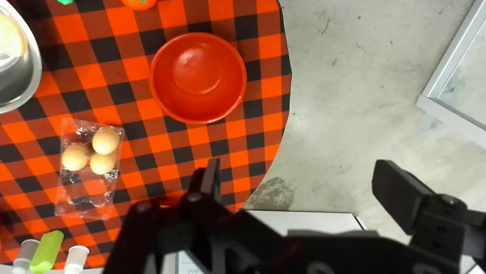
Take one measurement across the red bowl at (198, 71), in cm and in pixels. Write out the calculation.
Physical span: about 15.8 cm
Edge pixels: (149, 78), (246, 78)
Apparent span = 246 - 149 = 97 px
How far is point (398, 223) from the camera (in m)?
0.136
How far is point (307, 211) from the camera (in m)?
1.734
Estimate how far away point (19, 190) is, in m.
0.576
